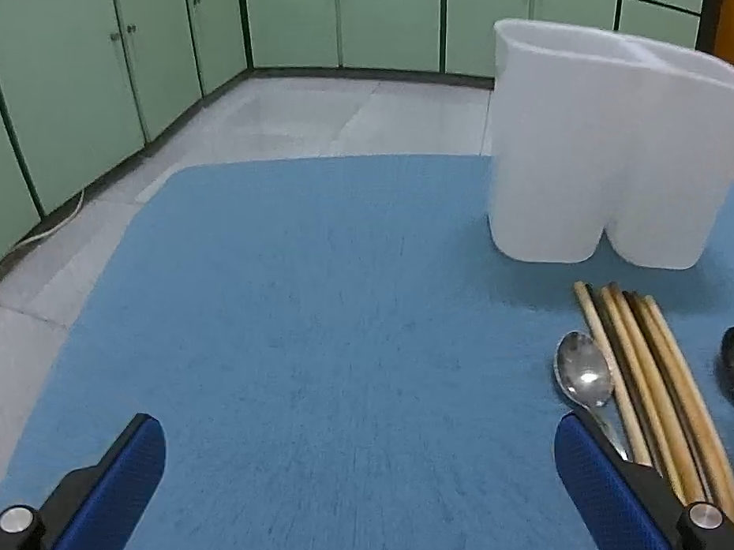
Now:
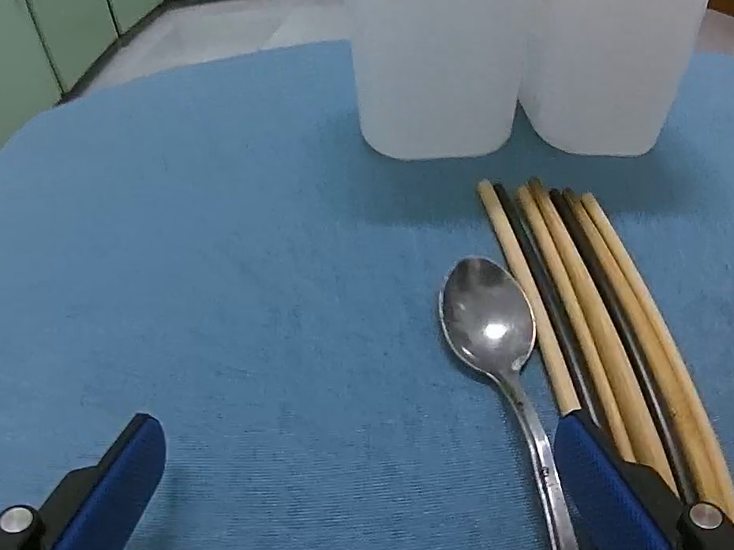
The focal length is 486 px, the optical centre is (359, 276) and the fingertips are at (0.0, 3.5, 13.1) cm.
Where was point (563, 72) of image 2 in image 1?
[637, 207]
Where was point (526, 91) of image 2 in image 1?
[610, 220]
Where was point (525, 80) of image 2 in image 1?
[611, 212]
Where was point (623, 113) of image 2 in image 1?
[675, 238]
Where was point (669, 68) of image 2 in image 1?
[710, 207]
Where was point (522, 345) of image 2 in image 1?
[605, 389]
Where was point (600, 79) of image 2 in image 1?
[662, 213]
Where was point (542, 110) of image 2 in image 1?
[619, 233]
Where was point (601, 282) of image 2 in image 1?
[655, 356]
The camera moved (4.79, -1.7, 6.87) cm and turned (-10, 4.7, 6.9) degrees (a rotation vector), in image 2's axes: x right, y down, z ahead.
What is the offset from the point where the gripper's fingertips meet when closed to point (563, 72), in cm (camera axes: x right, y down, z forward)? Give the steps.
In image 1: (637, 207)
Lens distortion: too large to triangulate
Depth ≈ 17.1 cm
Right of the camera ≈ 8.3 cm
Down from the camera ≈ -8.3 cm
From the fingertips = (right, down, depth) − fingertips = (8.3, -8.3, 17.1) − (0.0, 3.5, 13.1) = (8.3, -11.8, 4.0) cm
Is that point where the fingertips would close? no
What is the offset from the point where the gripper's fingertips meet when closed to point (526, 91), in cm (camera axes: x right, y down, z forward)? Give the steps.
In image 1: (610, 220)
Lens distortion: too large to triangulate
Depth ≈ 19.9 cm
Right of the camera ≈ 7.5 cm
Down from the camera ≈ -8.4 cm
From the fingertips = (right, down, depth) − fingertips = (7.5, -8.4, 19.9) − (0.0, 3.5, 13.1) = (7.5, -11.9, 6.8) cm
Is that point where the fingertips would close? no
